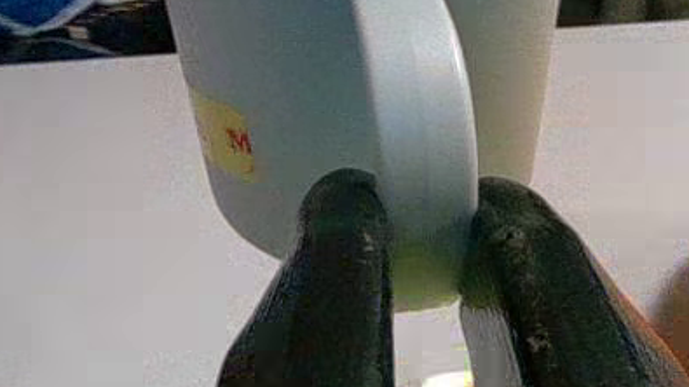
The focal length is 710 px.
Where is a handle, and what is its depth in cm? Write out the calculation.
Location: (419, 86)
Opposite edges: (377, 144), (475, 130)
Size in pixels = √((475 - 377)² + (144 - 130)²) = 99 px
Actual size ≈ 1.2 cm
Depth = focal length × actual size / size in pixels = 710 × 1.2 / 99 = 8.6 cm
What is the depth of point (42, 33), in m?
0.766
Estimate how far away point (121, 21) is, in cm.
82.0
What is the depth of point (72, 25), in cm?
76.7
